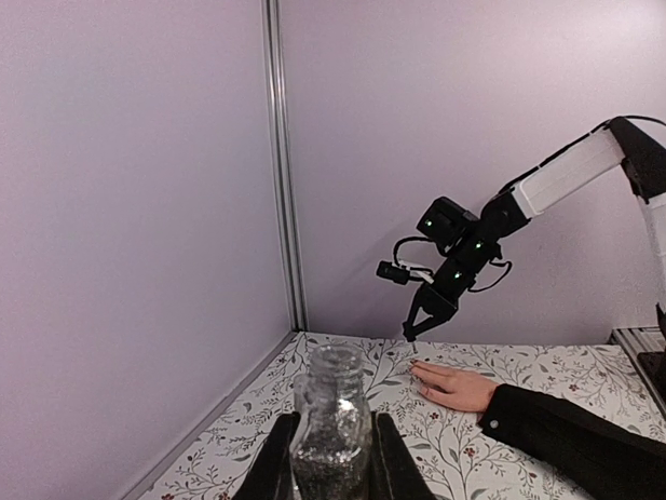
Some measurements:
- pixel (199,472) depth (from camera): 0.41 m.
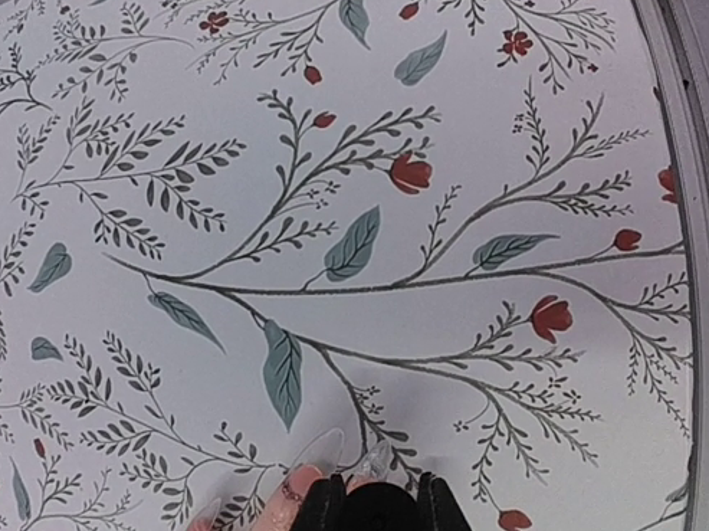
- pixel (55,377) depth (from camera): 0.20 m.
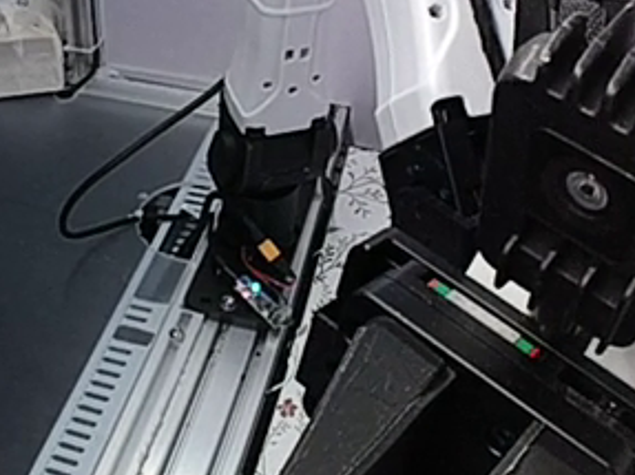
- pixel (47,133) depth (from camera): 0.72 m.
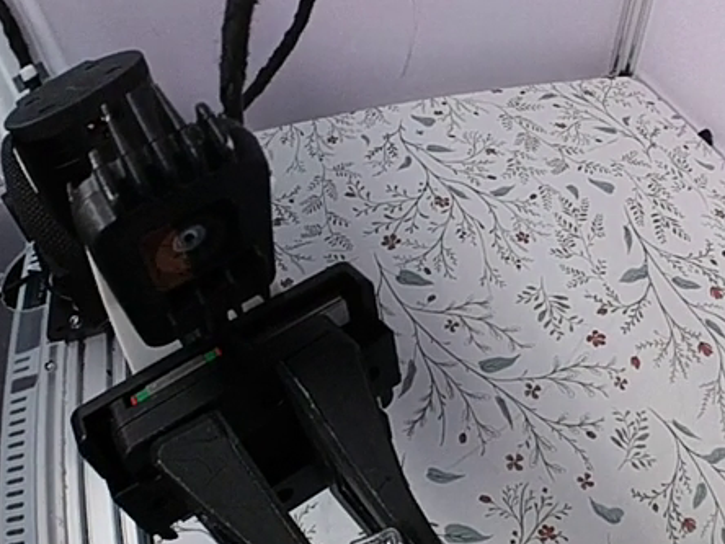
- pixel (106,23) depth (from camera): 0.56 m.
